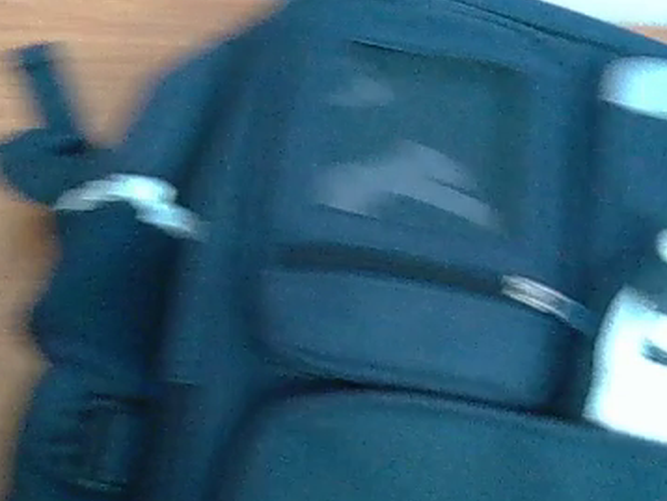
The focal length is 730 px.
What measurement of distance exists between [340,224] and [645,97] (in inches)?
6.20

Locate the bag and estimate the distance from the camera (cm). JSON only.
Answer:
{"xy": [496, 472], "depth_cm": 23.3}

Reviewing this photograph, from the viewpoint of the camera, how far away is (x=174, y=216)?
0.28 meters

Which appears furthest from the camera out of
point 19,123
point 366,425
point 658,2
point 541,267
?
point 658,2

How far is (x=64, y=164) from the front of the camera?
0.37 meters

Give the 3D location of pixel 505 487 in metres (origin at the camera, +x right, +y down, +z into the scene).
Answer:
(0.056, 0.077, 0.231)

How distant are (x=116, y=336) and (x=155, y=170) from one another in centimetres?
7.0

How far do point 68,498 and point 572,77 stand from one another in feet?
0.88

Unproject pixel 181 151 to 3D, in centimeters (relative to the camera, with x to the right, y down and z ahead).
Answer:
(-6.1, -3.9, 29.6)

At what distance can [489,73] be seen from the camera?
0.32 metres

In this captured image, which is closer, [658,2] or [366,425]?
[366,425]

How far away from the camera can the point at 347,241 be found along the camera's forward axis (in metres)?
0.27

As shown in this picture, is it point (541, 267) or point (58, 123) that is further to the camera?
point (58, 123)

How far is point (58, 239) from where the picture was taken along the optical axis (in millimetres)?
275

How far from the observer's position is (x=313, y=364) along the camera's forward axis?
0.25 metres

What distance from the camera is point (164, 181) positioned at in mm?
287

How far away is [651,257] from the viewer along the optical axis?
0.28 m

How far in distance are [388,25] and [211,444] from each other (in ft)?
0.62
